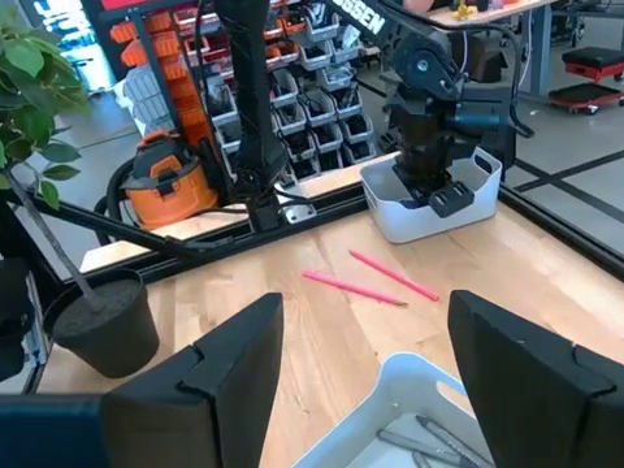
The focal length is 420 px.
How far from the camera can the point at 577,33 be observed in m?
3.546

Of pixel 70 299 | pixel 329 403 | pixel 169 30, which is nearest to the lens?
pixel 329 403

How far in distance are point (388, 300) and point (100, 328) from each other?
343 mm

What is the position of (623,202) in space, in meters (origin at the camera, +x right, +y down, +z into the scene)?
(1.467, -0.150, 1.915)

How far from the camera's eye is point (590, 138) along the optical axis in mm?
2485

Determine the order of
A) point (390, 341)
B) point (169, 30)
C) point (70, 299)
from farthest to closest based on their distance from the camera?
point (169, 30) > point (70, 299) > point (390, 341)

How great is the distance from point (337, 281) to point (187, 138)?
2.127 metres

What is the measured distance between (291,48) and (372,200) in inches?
73.68

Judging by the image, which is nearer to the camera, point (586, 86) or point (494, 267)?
point (494, 267)

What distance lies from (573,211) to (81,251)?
2.710m

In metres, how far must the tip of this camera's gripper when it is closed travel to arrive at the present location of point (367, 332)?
0.413

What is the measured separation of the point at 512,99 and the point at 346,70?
191.5cm

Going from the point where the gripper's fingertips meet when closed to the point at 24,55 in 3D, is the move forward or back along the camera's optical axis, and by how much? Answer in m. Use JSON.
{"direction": "forward", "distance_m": 0.237}

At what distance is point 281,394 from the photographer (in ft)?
1.509

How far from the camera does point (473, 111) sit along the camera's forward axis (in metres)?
0.495

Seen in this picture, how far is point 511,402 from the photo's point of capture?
75 millimetres

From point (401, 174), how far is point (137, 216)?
2.077 metres

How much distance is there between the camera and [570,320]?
1.477 ft

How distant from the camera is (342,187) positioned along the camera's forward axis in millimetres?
783

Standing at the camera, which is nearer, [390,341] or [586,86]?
[390,341]

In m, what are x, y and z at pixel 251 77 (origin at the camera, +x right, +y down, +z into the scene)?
(-0.081, -0.212, 0.569)

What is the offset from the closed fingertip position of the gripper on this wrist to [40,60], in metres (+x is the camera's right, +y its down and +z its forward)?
(-0.239, -0.163, 0.244)

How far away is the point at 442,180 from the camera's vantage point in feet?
1.928

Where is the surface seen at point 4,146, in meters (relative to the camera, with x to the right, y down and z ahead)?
(-0.271, -0.077, 0.374)

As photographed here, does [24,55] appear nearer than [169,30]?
Yes

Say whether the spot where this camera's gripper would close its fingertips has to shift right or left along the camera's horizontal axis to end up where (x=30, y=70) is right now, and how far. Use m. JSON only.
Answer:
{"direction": "left", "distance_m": 0.242}

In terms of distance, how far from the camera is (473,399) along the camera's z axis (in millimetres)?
90
